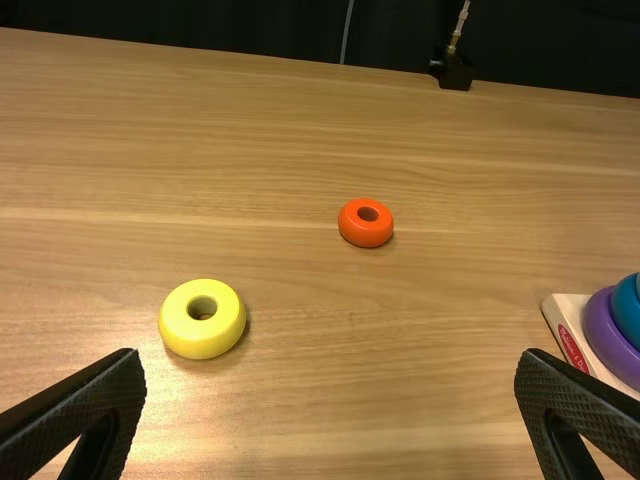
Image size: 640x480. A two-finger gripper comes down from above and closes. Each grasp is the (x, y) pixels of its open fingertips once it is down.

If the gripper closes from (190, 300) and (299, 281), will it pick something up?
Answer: No

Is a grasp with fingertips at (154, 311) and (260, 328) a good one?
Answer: Yes

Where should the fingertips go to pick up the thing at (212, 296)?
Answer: [[140, 337], [263, 315]]

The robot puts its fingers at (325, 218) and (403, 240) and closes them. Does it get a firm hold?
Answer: Yes

